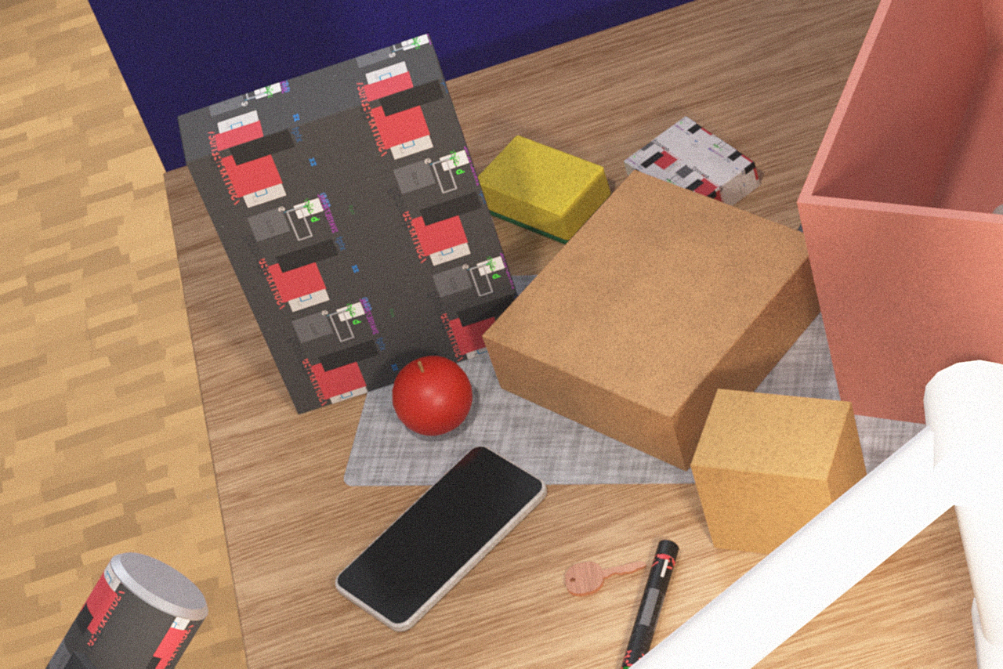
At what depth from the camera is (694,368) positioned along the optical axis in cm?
192.0

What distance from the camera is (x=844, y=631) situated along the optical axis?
1809 mm

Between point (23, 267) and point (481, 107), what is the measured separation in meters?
1.091

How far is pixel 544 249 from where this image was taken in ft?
6.996

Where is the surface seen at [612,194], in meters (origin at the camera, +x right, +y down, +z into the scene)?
(0.086, -0.109, 2.064)

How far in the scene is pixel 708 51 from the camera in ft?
7.376

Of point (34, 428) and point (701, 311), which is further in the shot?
point (34, 428)

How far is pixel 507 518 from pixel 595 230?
249 millimetres

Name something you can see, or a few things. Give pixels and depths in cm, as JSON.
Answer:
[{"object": "box", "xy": [697, 163], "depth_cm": 211.8}]

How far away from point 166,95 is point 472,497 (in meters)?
0.586

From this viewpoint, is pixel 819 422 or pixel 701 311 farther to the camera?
pixel 701 311

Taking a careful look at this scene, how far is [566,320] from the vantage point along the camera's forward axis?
1.984m

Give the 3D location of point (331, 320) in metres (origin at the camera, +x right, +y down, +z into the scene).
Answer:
(-0.129, -0.011, 2.008)

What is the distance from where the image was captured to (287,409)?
2.079 m

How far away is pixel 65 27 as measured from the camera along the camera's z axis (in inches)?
138.02

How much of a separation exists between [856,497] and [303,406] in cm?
74.6

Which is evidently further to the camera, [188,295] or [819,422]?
[188,295]

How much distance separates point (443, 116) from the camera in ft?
6.214
